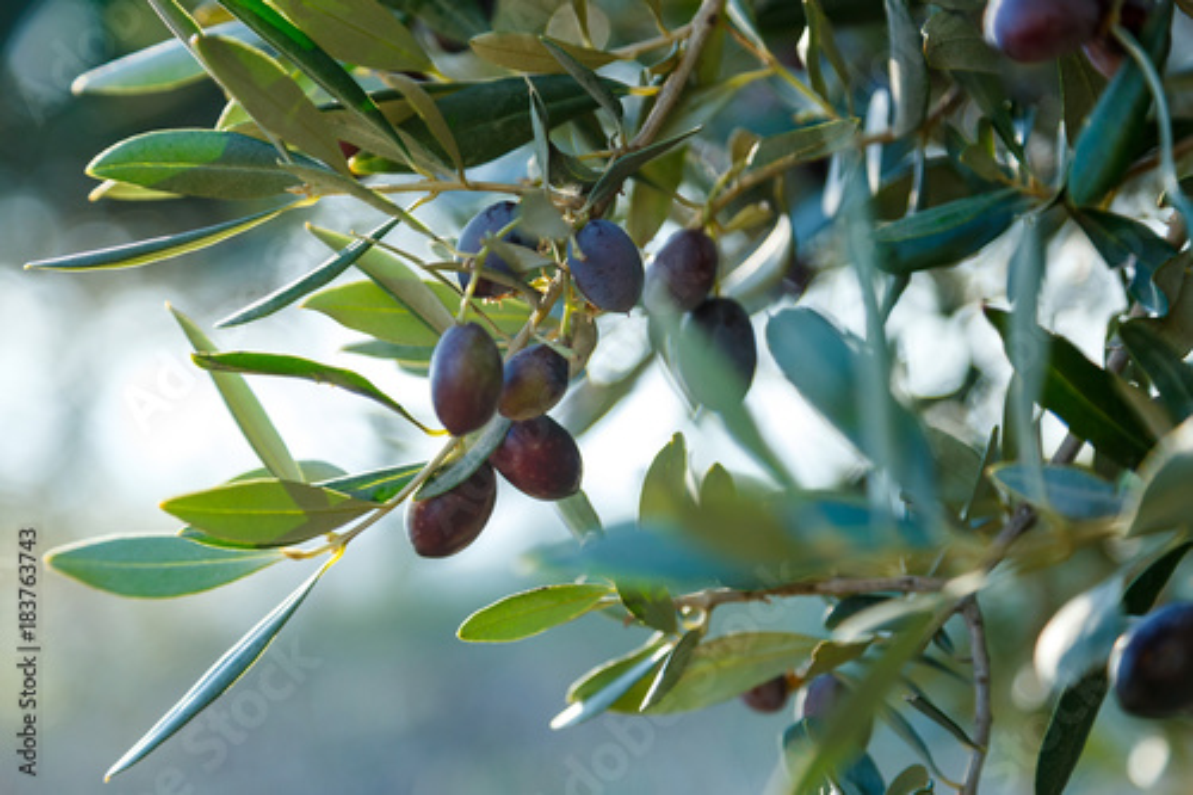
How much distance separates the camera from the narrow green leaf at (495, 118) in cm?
About 33.1 centimeters
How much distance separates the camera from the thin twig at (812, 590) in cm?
About 34.6 centimeters
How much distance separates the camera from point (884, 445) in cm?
About 25.4 centimeters
